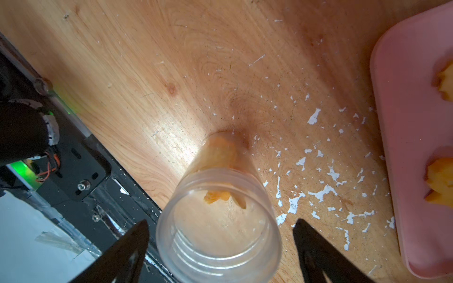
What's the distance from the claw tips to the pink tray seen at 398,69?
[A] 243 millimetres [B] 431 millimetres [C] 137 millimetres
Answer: A
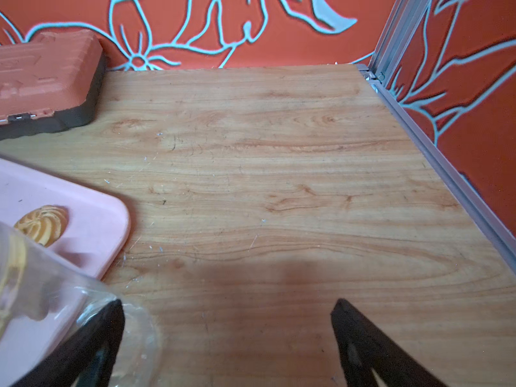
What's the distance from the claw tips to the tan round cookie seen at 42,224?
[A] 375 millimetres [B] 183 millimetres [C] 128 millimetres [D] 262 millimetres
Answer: B
